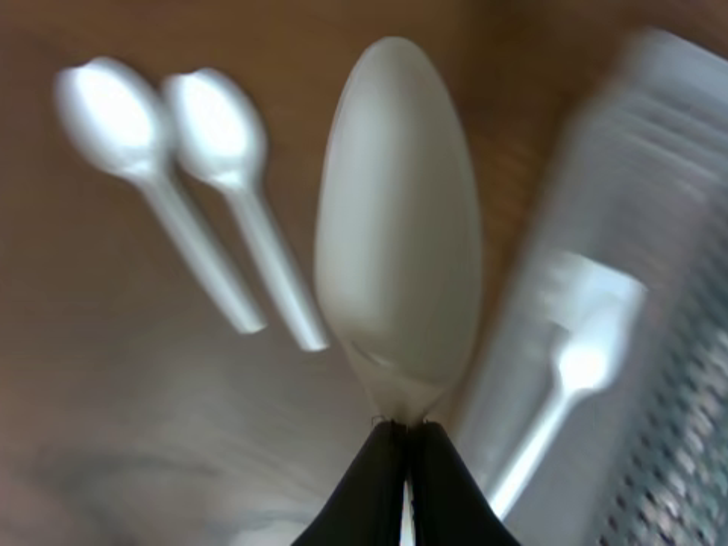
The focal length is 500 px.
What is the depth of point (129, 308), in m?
0.277
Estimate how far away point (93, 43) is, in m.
0.271
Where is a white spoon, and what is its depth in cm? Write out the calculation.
Pixel: (114, 119)
Edges: (85, 64), (214, 301)
Size in pixels = √((214 − 85)² + (301 − 64)²) = 270 px
Real size ≈ 14.8 cm
Depth = focal length × real size / size in pixels = 500 × 14.8 / 270 = 27.4 cm
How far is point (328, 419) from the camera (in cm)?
29.3
